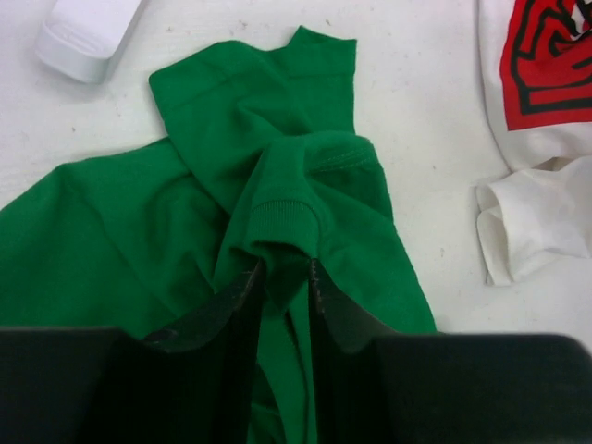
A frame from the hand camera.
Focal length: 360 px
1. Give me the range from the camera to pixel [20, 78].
About 17.5 cm from the camera.
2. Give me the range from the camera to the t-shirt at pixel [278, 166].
About 17.3 cm from the camera.
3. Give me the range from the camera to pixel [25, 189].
About 17.6 cm from the camera.
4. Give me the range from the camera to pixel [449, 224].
About 28.4 cm from the camera.
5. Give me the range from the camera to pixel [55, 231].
About 17.0 cm from the camera.
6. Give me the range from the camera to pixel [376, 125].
About 25.7 cm from the camera.
